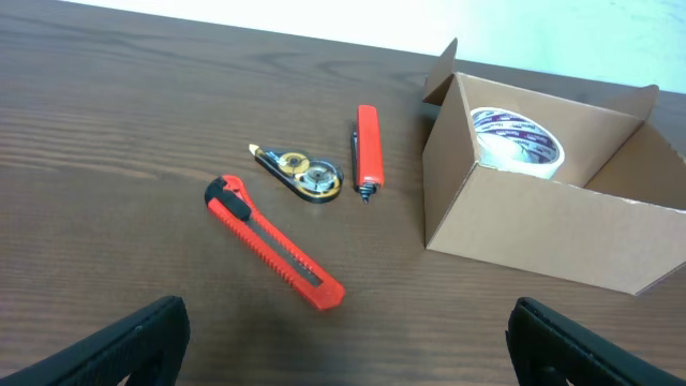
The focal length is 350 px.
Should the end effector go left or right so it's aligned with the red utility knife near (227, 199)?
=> Left
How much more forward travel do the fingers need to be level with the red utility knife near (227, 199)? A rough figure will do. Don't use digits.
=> Seven inches
